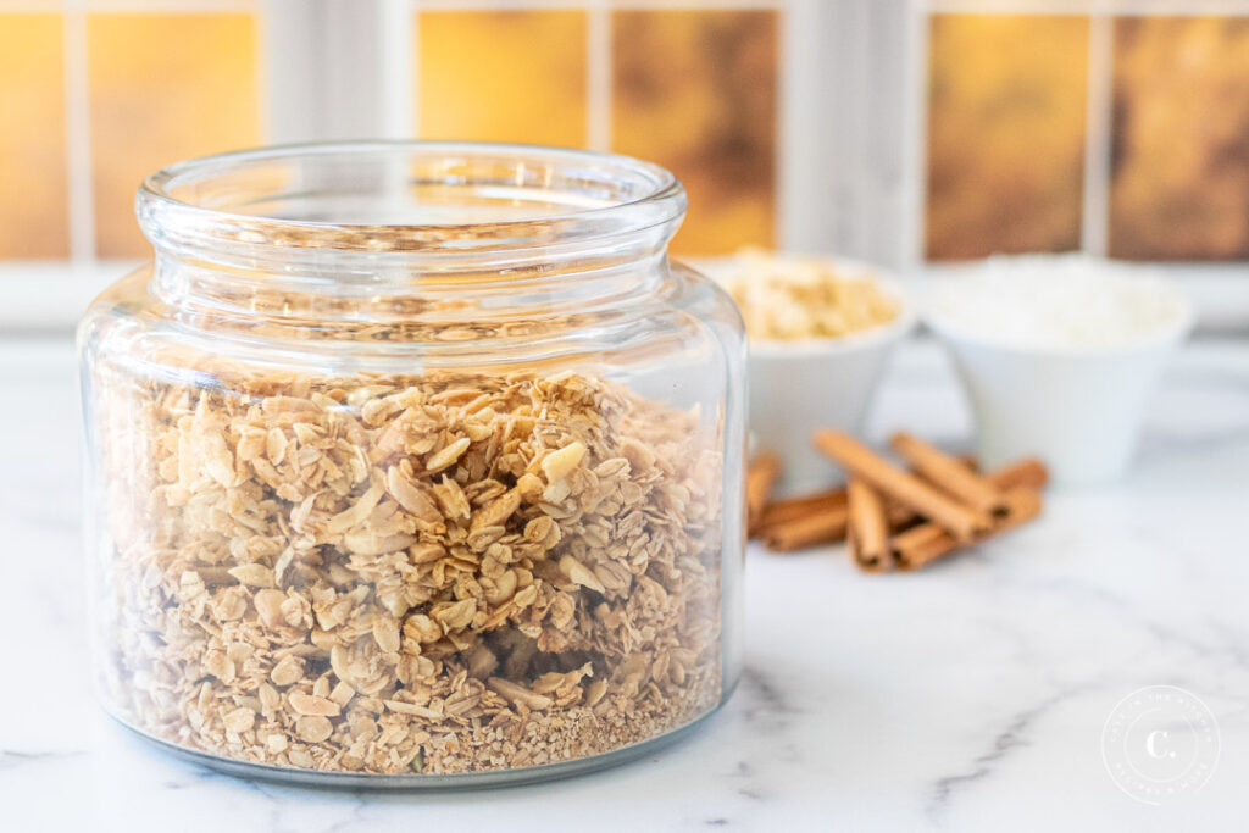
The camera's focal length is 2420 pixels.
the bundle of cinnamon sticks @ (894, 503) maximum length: 10.1 centimetres
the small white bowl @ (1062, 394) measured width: 8.1 centimetres
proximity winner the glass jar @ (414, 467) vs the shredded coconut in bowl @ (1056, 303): The glass jar
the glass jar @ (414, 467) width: 16.8 centimetres
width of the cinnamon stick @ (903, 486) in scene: 1.0 centimetres
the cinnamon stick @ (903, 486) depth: 83.7 centimetres
